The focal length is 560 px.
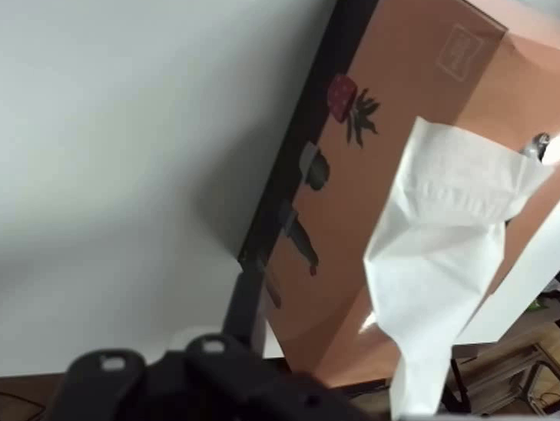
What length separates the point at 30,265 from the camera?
1.179 feet

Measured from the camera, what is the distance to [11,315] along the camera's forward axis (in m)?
0.380

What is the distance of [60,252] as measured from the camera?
0.361 metres

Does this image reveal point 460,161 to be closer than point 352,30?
Yes

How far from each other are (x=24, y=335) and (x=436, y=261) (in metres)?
0.290

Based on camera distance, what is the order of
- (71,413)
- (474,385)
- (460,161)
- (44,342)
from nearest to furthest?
(71,413) → (460,161) → (44,342) → (474,385)

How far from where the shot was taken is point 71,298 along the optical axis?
1.280ft

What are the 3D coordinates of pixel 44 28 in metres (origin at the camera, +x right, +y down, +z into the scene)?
(-0.109, -0.084, 0.273)

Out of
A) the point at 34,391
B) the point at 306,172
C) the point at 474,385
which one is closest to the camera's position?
the point at 306,172

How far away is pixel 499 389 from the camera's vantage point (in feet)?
9.852

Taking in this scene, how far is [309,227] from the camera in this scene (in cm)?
35.2

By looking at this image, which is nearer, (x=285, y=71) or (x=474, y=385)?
(x=285, y=71)

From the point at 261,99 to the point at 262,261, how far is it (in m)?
0.119

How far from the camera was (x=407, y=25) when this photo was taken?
278 mm

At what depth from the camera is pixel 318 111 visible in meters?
0.343

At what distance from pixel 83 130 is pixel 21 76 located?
4.2 centimetres

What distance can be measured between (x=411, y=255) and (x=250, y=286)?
0.432 ft

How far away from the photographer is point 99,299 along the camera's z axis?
0.401 meters

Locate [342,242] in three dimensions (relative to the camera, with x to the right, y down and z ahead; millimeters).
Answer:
(36, 18, 321)

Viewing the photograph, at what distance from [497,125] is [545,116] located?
27 millimetres

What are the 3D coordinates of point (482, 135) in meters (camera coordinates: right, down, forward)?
(0.091, -0.034, 0.251)

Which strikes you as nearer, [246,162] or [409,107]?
[409,107]

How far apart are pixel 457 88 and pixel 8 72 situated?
0.210 metres
